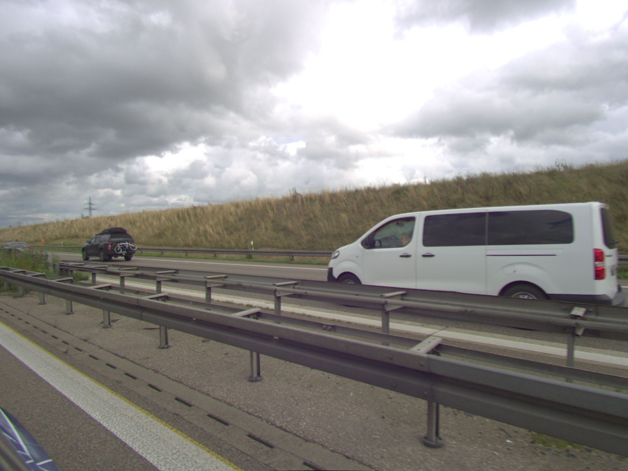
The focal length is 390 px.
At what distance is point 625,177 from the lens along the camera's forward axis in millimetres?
21568

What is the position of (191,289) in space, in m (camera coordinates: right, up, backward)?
(-3.54, -1.53, -11.41)

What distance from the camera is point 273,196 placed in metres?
43.4

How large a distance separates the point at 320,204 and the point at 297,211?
233 cm

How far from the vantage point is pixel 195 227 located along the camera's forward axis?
47.0 m

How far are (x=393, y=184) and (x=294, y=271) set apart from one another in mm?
19631

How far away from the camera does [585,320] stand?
11.1 ft

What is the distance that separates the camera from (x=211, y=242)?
40403mm

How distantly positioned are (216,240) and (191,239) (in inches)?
211

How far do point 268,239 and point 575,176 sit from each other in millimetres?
23422

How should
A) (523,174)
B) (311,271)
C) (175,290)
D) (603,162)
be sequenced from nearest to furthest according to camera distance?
(175,290), (311,271), (603,162), (523,174)

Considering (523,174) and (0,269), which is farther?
(523,174)

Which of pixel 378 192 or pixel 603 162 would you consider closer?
pixel 603 162

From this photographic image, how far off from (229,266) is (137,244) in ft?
21.4

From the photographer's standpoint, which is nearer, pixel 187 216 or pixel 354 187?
pixel 354 187

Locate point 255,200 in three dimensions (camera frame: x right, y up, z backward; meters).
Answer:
(-6.95, 4.06, -46.51)

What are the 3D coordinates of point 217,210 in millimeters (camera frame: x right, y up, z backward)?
(-11876, 3006, -48594)

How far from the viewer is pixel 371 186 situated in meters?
34.6

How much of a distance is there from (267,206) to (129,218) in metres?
33.6

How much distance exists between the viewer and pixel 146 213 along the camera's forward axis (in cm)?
6475

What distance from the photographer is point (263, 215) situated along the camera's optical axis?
41003mm

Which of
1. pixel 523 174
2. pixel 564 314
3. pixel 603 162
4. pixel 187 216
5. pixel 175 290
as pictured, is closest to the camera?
pixel 564 314

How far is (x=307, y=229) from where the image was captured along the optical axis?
33563 mm
